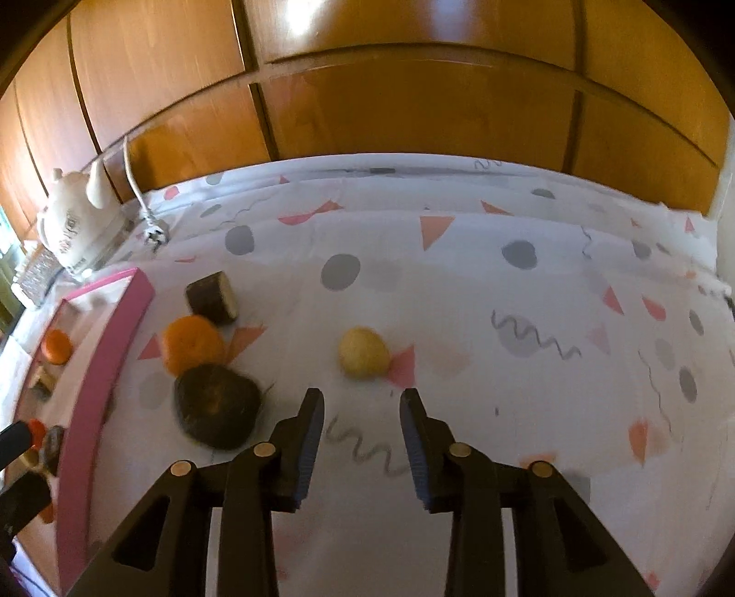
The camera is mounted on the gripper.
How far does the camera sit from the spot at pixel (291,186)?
29.0 centimetres.

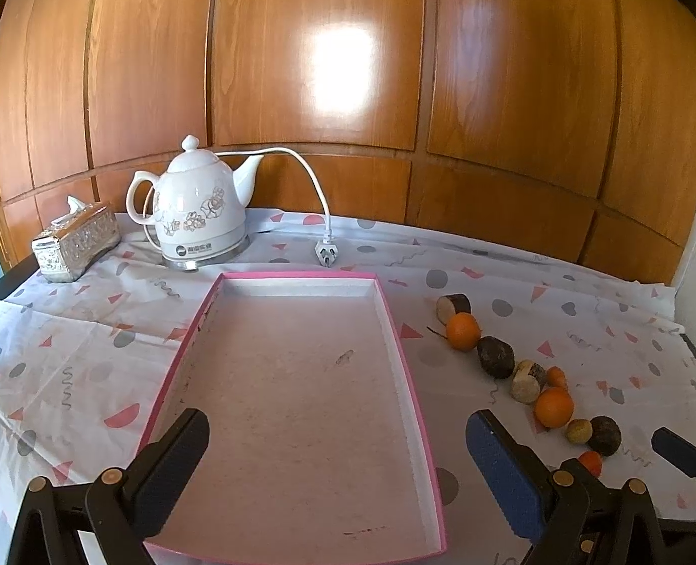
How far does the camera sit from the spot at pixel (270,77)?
44.1 centimetres.

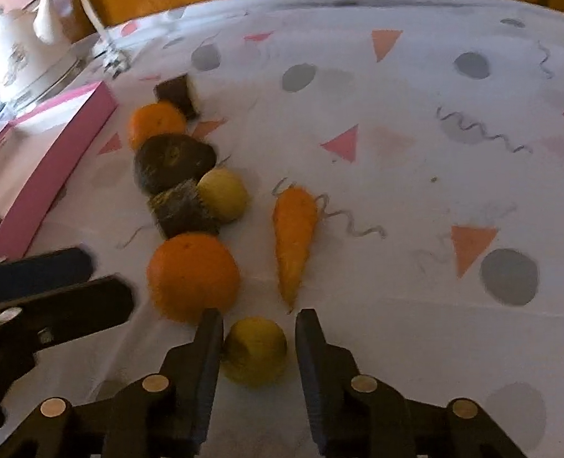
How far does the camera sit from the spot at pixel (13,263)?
11.4 centimetres.

